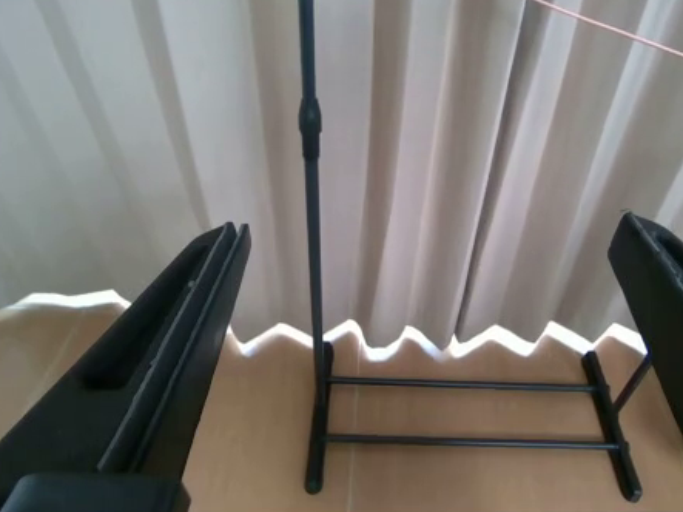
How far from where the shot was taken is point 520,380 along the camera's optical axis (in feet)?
4.515

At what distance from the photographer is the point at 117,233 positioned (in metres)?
1.345

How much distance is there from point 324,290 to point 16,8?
2.840 feet

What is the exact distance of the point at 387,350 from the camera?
1460mm

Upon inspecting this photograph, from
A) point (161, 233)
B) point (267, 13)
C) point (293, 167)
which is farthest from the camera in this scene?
point (161, 233)

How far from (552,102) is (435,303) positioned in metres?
0.607

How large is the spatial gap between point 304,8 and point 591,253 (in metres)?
0.958

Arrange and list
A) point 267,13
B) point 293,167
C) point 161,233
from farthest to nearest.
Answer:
point 161,233 > point 293,167 > point 267,13

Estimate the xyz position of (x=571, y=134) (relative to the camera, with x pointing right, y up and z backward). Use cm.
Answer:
(47.0, 24.9, -99.0)

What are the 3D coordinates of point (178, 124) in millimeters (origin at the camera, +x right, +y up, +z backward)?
(-332, 272, -1075)

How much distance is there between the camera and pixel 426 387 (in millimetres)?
1369

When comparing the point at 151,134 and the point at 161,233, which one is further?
the point at 161,233

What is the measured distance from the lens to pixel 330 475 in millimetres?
1207

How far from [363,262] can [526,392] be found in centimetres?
58.2

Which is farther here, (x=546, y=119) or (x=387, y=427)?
(x=387, y=427)

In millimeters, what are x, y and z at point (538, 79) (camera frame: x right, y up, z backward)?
(365, 328, -901)

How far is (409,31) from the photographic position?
86.7cm

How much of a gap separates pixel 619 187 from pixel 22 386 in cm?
159.1

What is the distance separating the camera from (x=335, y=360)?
56.76 inches

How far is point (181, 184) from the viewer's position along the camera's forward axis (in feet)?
3.913

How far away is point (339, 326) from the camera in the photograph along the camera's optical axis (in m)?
1.491

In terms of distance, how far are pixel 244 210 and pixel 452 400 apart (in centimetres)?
73.3

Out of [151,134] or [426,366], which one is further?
[426,366]
